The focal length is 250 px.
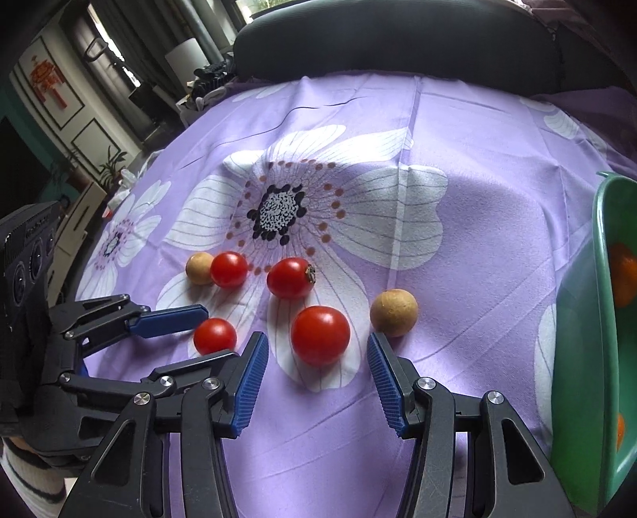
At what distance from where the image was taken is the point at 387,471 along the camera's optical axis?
84 mm

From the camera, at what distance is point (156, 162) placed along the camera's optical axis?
38.6cm

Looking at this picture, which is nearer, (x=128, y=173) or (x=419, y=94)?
(x=419, y=94)

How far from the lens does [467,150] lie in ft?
0.572

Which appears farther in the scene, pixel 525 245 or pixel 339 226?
pixel 339 226

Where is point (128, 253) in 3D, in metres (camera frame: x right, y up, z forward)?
(-0.245, 0.026, 0.250)

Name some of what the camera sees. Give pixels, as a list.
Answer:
- green plastic bowl (577, 339)

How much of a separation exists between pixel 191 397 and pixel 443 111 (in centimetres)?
33.4

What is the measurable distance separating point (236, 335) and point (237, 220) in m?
0.097

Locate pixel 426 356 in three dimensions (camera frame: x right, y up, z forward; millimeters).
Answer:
(56, -43, 112)

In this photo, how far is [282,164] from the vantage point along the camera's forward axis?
0.187 metres

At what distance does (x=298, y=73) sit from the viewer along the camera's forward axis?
40.6 cm

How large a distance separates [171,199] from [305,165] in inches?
8.19

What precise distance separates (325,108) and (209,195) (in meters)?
0.191

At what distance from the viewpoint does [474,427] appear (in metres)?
0.061

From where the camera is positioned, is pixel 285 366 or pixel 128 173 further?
pixel 128 173

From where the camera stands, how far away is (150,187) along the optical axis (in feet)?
1.072

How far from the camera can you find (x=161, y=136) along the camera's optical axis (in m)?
1.539
